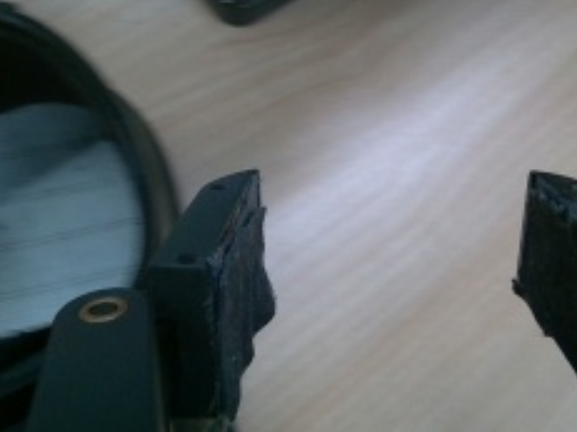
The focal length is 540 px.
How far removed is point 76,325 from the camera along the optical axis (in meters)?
0.070

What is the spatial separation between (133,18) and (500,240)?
19.0 centimetres

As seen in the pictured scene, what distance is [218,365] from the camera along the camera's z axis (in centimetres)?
7.7

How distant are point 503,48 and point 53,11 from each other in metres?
0.209

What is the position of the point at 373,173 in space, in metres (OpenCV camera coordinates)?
(0.037, -0.018, 0.232)

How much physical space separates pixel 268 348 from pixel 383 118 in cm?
11.1

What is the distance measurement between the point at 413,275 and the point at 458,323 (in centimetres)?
2.6

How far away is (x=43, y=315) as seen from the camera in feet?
0.660

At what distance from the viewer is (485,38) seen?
0.258 metres

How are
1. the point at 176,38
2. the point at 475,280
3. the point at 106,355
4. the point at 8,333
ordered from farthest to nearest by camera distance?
the point at 176,38
the point at 475,280
the point at 8,333
the point at 106,355

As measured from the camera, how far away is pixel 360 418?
0.202 metres

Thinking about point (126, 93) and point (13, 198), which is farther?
point (126, 93)

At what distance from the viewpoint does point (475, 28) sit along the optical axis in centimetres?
25.9

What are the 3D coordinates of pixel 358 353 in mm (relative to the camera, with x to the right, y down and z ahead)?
(27, 53, 209)

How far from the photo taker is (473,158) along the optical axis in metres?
0.238

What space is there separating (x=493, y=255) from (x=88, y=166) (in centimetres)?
16.8

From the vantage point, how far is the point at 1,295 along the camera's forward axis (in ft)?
0.661

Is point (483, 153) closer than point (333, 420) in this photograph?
No

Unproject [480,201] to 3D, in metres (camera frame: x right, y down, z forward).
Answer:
(0.085, -0.007, 0.231)

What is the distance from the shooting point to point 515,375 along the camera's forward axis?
209 millimetres

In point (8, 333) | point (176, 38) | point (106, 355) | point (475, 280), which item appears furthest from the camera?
point (176, 38)

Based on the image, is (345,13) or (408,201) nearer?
(408,201)

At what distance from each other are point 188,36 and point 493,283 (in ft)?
0.564
